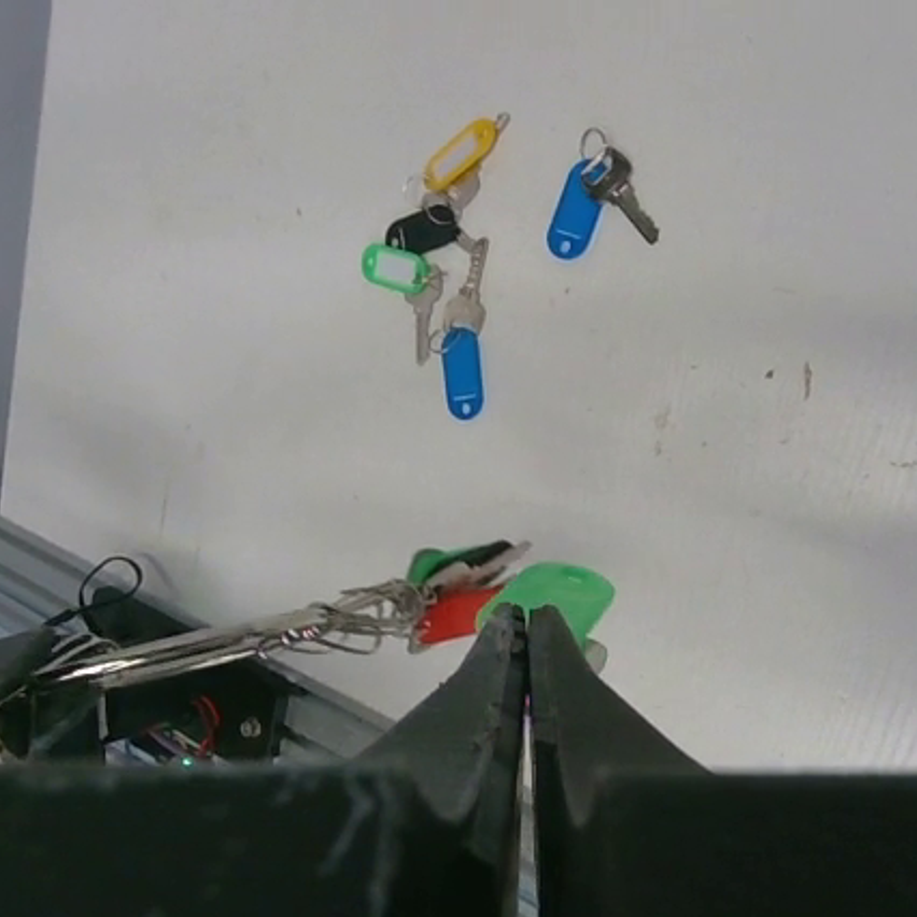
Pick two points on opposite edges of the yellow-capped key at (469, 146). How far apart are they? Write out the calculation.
Real size ≈ 5.6 cm
Opposite edges: (426, 185), (507, 114)
Size in pixels = √((507 - 426)² + (185 - 114)²) = 108 px
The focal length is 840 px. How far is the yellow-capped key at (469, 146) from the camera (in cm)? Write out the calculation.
Distance = focal length · real size / size in pixels = 840 · 5.6 / 108 = 43.6 cm
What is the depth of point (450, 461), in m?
0.455
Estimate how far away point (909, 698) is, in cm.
34.4
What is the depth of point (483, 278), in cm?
43.8
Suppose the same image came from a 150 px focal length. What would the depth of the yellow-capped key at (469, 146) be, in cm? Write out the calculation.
Distance = focal length · real size / size in pixels = 150 · 5.6 / 108 = 7.8 cm
